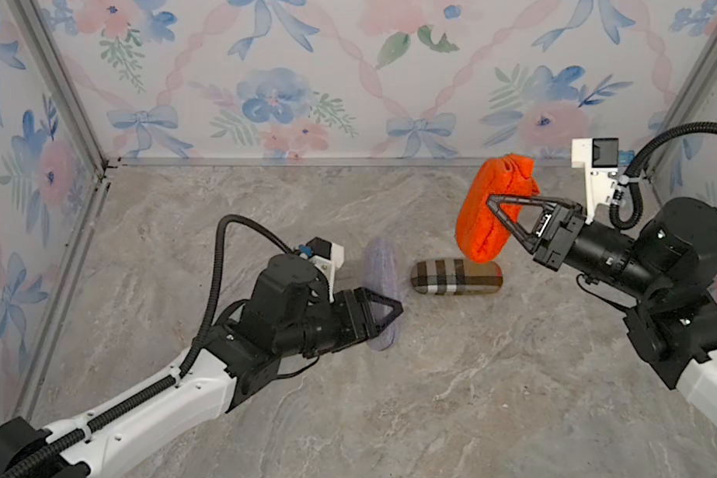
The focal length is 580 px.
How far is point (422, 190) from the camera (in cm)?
119.6
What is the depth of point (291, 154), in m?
1.26
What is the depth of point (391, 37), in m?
1.05
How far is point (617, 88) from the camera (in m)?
1.13
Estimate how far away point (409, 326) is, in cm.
99.7
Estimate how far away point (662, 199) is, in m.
1.24
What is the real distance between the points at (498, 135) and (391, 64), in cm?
29.3
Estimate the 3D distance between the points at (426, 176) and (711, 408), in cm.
75.8
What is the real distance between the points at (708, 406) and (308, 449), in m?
0.54
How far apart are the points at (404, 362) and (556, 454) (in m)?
0.26
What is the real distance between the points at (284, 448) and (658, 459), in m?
0.55
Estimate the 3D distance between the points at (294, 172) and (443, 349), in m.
0.49
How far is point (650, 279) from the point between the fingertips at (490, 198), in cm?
18.4
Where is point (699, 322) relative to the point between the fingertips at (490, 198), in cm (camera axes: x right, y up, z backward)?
17.3, -12.3, 10.9
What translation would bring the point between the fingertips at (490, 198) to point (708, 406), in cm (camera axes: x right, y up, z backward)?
16.0, -19.3, 14.4
